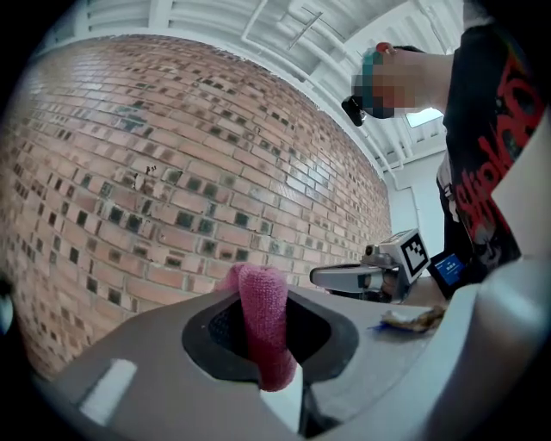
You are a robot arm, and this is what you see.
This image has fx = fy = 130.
Operator: What depth does the camera see the point at (264, 258) at?
Robot: Its depth is about 0.470 m.
Operator: Tell me how far into the scene the point at (269, 288) sits, measured from the camera.
Robot: It's roughly 0.078 m from the lens.
Operator: How far back from the lens is the point at (395, 248)?
Robot: It's about 0.151 m away.
Operator: From the point at (395, 248), how far is the point at (161, 250)?
Robot: They're about 0.539 m apart.
Operator: Is the camera more than 0.7 m away from the point at (162, 231)? (yes/no)
Robot: No
Operator: Depth estimate for the point at (238, 136), please.
Robot: About 0.482 m from the camera.
Operator: Calculate the distance from the point at (162, 231) to the point at (269, 288).
Robot: roughly 0.409 m
Operator: Judging from the image, how far is the point at (255, 174) from the point at (238, 136)?
Robot: About 0.185 m, straight-line.
